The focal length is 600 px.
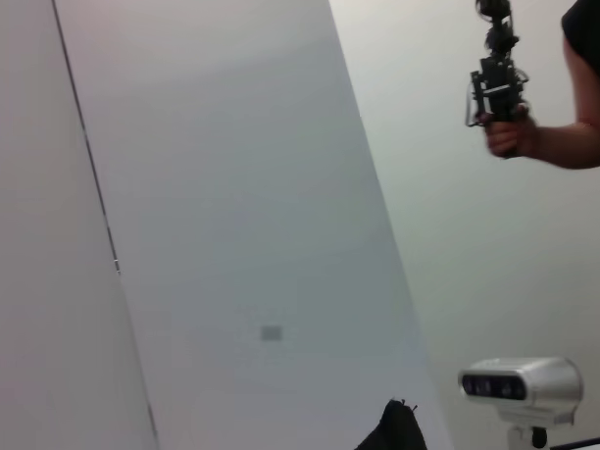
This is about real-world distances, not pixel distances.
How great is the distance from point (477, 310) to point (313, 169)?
4.593 ft

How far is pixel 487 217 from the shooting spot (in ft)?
6.774

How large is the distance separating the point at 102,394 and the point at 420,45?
1.719 meters

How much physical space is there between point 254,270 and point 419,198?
1335 millimetres

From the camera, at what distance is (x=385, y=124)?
2.105 metres

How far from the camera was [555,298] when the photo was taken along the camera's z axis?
2.056 metres

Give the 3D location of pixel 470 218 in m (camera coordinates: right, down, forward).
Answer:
(0.584, -0.024, 2.071)

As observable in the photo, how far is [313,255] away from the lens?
857mm

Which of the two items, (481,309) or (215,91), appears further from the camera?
(481,309)

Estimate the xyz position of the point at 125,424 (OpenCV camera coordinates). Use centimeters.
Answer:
(-22.8, 26.1, 78.3)

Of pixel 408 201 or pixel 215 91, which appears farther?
pixel 408 201

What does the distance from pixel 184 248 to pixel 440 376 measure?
4.835 feet

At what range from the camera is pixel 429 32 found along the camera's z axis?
6.863 ft

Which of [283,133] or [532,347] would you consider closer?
[283,133]

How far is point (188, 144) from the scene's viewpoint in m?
0.868

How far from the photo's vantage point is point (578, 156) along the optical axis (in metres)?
1.062

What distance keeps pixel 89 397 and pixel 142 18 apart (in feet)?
1.747

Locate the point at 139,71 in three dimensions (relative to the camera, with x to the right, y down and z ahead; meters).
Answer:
(-0.233, -0.224, 0.873)

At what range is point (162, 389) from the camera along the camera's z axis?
85.2 centimetres

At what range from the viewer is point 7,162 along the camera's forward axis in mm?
681

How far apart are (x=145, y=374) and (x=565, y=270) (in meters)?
1.640
